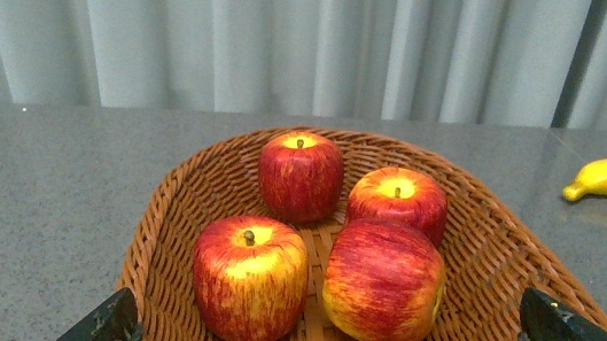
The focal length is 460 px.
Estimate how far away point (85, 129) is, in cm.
58.5
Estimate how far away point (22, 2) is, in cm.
60.1
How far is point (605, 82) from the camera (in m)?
0.624
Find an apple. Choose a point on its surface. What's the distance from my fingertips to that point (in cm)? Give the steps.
Where the fingertips would meet: at (319, 295), depth ≈ 10.2 cm
Apple: at (386, 272), depth ≈ 23.7 cm
Ahead = object depth - fingertip depth = 23.7 - 10.2 = 13.5 cm
Right of the fingertips ≈ 4.6 cm
Down from the fingertips ≈ 1.7 cm
Straight-line distance = sqrt(ahead^2 + right^2 + down^2) = sqrt(13.5^2 + 4.6^2 + 1.7^2) = 14.4 cm
